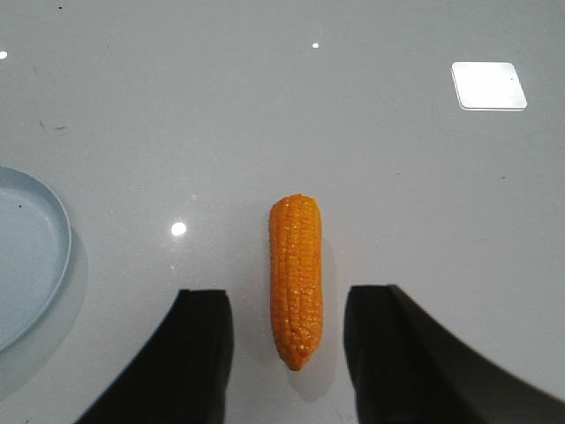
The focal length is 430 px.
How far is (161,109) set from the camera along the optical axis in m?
0.475

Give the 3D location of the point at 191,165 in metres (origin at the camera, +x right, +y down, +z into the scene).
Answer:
(-0.088, -0.036, 0.432)

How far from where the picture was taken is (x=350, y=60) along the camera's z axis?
51.7 centimetres

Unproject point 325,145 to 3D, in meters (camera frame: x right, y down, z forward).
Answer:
(0.047, -0.058, 0.445)

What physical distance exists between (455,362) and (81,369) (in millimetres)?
320

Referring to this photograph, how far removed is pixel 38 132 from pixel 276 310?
12.75 inches

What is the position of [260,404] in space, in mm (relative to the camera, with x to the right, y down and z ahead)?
(-13, 144, 313)

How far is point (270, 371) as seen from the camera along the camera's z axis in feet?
1.066

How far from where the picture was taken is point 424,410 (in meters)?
0.075

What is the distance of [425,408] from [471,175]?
0.388 metres

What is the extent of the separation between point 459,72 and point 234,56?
26.3 cm

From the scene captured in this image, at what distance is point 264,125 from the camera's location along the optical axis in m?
0.461

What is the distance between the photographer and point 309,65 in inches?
20.18

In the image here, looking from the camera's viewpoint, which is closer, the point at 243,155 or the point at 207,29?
the point at 243,155

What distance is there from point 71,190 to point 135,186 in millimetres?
60

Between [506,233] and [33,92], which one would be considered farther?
[33,92]

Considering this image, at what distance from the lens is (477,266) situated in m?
0.370

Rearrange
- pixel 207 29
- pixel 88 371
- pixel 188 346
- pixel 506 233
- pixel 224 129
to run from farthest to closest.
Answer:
1. pixel 207 29
2. pixel 224 129
3. pixel 506 233
4. pixel 88 371
5. pixel 188 346

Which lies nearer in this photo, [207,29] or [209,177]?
[209,177]

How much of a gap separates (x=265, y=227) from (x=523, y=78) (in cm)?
34.8

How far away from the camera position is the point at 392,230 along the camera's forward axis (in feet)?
1.278

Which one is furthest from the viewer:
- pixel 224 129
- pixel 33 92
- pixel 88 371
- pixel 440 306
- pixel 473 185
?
pixel 33 92

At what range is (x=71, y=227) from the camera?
15.53 inches
